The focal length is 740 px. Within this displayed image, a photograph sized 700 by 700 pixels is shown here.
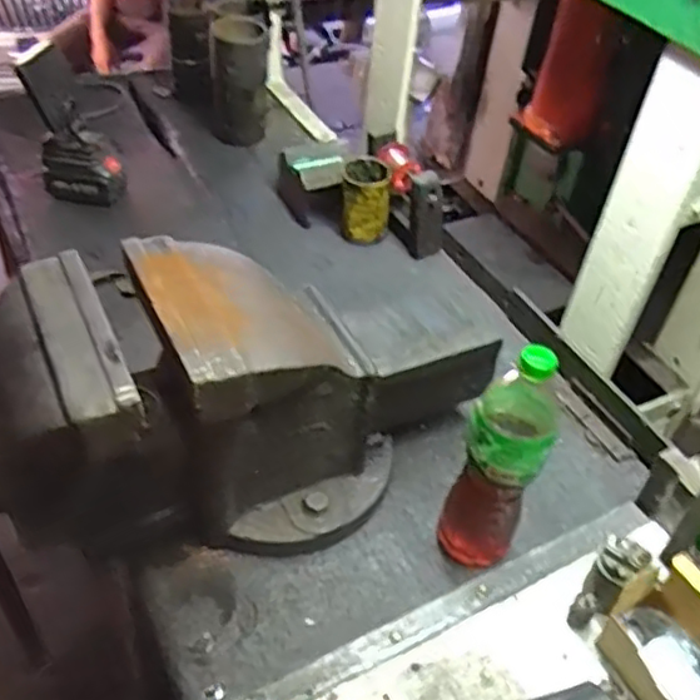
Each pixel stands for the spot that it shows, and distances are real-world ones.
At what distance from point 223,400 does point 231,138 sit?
91.4 cm

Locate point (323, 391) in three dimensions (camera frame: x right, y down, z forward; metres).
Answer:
(-0.024, 0.039, 0.695)

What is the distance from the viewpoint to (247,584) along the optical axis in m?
0.738

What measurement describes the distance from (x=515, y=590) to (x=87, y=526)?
417mm

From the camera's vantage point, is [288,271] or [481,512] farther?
[288,271]

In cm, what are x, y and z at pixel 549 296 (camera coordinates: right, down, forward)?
(38.5, -10.4, 141.0)

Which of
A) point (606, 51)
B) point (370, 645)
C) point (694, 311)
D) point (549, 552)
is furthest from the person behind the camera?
point (694, 311)

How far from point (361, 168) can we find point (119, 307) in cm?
42.2

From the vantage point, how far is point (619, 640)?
65.3 cm

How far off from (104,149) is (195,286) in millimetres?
628

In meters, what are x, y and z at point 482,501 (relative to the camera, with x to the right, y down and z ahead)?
(0.131, 0.149, 0.718)

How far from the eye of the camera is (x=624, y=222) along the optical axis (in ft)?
3.209

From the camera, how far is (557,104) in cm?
121.6

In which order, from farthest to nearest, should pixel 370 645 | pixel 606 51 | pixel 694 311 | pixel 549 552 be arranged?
pixel 694 311
pixel 606 51
pixel 549 552
pixel 370 645

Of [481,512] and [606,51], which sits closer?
[481,512]

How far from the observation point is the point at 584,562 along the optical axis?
750mm

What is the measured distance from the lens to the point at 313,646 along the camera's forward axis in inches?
27.86

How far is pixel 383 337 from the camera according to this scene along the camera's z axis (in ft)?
2.609

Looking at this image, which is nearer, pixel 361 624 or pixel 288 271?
pixel 361 624

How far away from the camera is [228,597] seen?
0.725 meters

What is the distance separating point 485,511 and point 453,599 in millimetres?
91

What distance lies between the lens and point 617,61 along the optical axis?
43.87 inches
